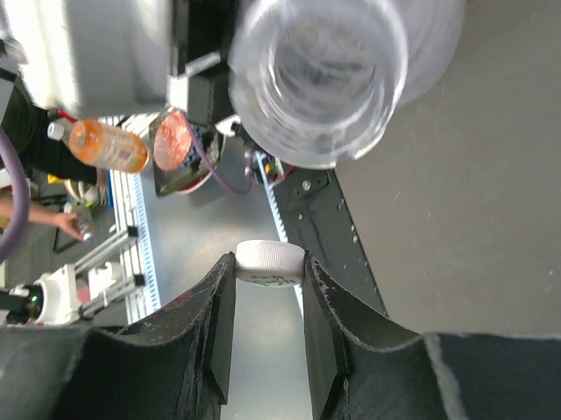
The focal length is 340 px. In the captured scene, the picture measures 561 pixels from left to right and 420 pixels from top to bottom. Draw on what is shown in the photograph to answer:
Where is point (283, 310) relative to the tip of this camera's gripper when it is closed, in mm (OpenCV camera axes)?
(9, 138, 410)

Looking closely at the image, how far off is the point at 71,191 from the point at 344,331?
108.83 inches

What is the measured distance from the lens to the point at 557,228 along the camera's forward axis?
37.4 centimetres

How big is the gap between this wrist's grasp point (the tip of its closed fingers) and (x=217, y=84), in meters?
0.075

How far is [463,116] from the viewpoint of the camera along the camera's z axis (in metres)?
0.443

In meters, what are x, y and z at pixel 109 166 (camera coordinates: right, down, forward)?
(-0.387, -0.105, 0.772)

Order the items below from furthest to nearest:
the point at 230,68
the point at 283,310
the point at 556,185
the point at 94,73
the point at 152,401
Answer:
the point at 283,310, the point at 556,185, the point at 230,68, the point at 94,73, the point at 152,401

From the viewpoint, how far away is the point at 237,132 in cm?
46.4

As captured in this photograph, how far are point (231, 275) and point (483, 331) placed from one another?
1.327ft

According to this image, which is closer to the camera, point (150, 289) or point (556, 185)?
point (556, 185)

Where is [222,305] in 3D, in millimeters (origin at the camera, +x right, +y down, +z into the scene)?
(-15, 24, 88)

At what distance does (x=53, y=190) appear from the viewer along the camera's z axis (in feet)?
8.864

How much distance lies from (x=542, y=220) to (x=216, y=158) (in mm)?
496

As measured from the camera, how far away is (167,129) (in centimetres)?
68.3

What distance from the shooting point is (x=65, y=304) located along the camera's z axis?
85.2 cm

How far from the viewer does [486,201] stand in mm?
416

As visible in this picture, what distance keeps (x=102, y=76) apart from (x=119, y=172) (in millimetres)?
920

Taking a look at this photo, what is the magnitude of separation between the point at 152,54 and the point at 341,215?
1.517 feet

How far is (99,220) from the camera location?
2.284 meters

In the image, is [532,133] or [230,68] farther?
[532,133]

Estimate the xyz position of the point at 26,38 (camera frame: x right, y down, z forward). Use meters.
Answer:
(-0.052, -0.036, 0.069)

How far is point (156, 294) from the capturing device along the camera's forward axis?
750 mm

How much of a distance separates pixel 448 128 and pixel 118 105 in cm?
46.1

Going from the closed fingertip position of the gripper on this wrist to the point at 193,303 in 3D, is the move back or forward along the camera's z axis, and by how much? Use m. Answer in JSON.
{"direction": "back", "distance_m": 0.060}

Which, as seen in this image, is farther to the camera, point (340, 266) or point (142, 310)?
point (142, 310)

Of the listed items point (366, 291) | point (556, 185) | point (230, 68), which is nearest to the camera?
point (230, 68)

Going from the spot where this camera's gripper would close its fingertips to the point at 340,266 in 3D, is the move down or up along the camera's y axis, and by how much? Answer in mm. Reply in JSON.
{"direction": "down", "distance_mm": 60}
